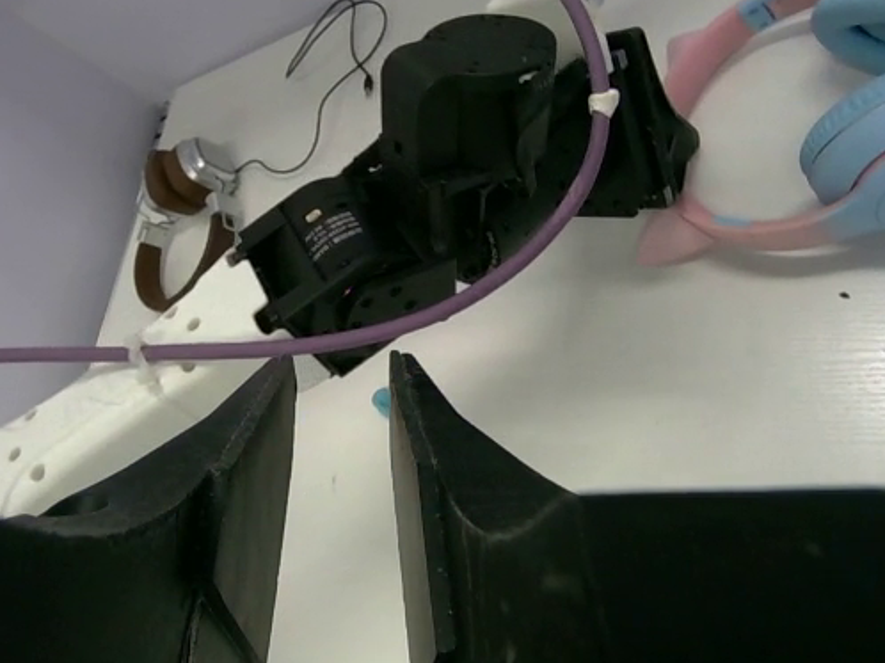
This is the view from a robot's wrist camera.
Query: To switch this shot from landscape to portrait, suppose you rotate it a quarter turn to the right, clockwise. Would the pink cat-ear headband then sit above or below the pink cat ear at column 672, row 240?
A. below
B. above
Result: A.
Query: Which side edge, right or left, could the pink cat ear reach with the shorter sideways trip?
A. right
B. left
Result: A.
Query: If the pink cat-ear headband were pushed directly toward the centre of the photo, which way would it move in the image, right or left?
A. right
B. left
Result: B.
